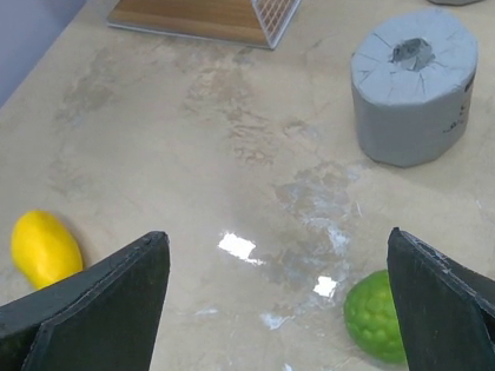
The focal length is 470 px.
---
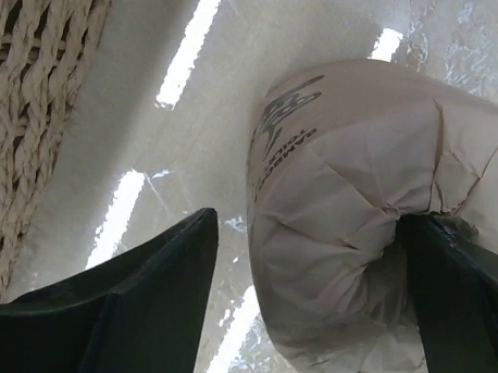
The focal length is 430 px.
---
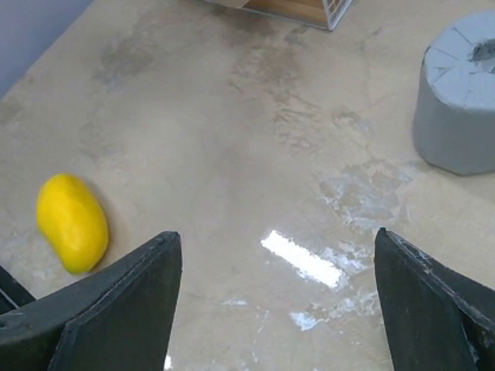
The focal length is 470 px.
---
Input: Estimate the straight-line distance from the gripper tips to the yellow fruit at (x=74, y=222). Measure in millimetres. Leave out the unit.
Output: 381
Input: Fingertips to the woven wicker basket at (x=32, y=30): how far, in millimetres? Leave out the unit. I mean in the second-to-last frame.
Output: 113
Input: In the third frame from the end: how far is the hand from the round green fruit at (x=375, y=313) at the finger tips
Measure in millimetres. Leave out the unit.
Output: 235
